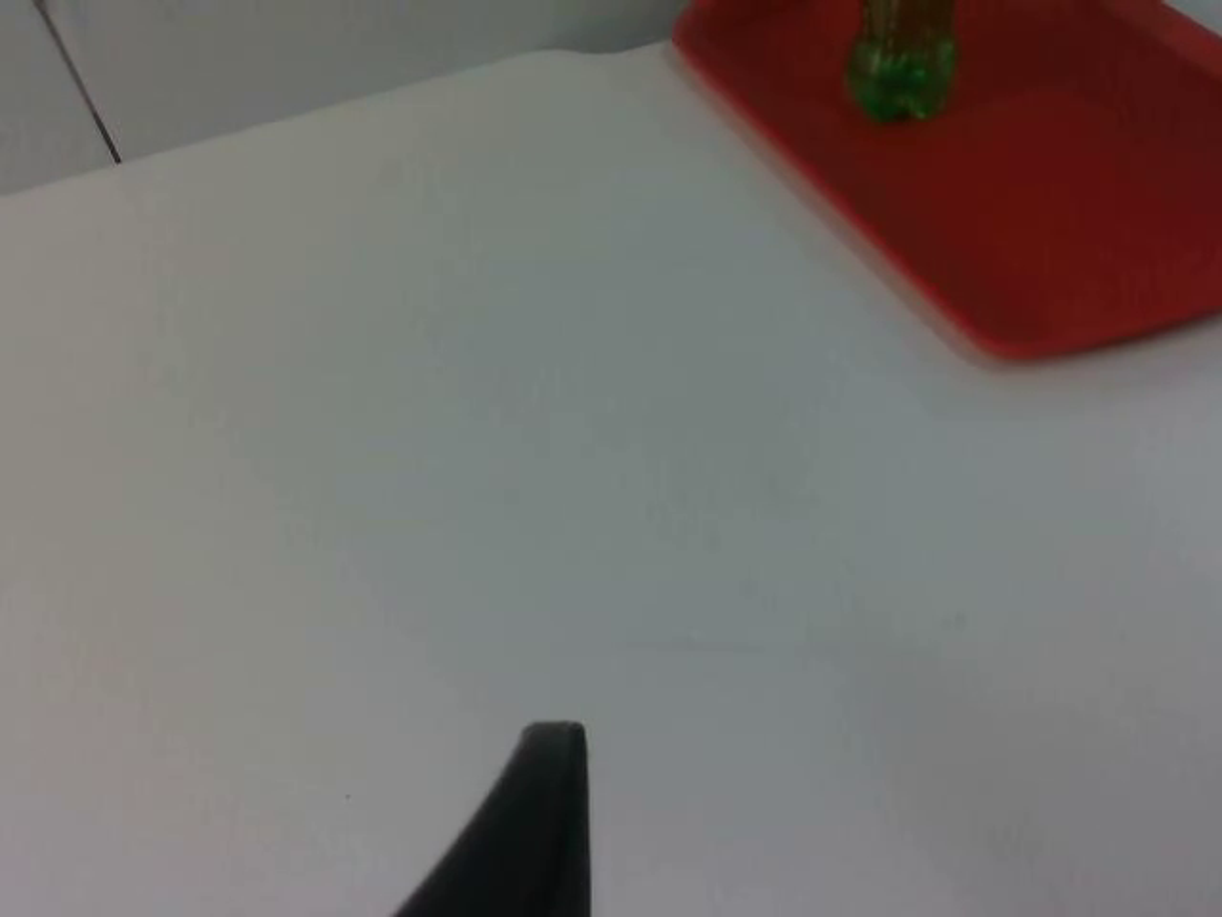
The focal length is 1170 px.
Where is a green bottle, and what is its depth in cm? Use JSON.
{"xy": [902, 62], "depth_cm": 63.1}
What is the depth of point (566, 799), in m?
0.098
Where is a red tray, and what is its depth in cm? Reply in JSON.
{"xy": [1051, 209], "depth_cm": 59.5}
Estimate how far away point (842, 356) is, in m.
0.546
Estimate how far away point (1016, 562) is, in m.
0.464
